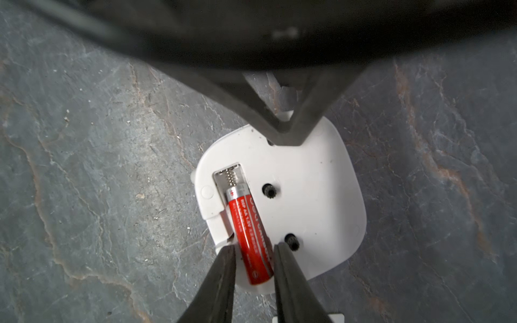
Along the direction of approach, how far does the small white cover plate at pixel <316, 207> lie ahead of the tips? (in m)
about 0.023 meters
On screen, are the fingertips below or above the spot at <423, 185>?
below
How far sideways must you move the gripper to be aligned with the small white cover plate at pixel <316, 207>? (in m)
right 0.037 meters
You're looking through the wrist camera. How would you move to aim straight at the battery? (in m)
left 0.003 meters, up 0.008 meters
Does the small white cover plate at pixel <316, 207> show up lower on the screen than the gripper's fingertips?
no
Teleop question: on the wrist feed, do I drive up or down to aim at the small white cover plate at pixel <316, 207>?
up
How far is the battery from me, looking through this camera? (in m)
about 0.100 meters
